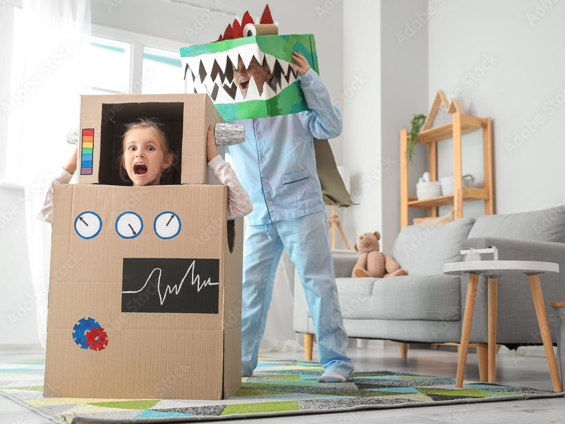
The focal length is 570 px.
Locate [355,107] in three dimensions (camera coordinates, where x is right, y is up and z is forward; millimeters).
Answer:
(531, 762, 4152)

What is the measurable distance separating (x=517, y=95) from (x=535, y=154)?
392mm

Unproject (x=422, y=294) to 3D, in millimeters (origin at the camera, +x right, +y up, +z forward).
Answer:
(532, -312, 2174)

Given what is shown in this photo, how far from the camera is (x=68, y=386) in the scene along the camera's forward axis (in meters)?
1.31

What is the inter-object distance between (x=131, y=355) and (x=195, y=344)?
0.15 meters

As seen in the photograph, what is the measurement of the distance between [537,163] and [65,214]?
105 inches

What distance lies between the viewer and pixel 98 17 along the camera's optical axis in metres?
3.48

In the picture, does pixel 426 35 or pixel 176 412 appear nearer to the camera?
pixel 176 412

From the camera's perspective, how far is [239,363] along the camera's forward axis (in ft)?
4.98

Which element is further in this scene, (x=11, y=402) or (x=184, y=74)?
(x=184, y=74)

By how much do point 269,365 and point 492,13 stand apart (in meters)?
2.61

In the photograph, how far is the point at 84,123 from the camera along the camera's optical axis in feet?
4.55

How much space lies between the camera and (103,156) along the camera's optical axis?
138cm

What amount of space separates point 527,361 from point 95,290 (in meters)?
2.32

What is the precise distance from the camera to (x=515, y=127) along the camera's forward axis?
3.31 meters

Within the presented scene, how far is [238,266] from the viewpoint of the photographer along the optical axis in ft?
4.95

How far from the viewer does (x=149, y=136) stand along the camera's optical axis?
1372 mm

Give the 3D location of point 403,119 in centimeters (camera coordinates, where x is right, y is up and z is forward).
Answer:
(84, 65, 397)

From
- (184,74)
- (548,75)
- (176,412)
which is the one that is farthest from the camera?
(548,75)

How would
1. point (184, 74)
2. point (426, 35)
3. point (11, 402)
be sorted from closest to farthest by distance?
1. point (11, 402)
2. point (184, 74)
3. point (426, 35)

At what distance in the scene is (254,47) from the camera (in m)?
1.58

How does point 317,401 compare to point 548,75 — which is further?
point 548,75

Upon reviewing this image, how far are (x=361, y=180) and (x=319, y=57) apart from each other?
973 millimetres
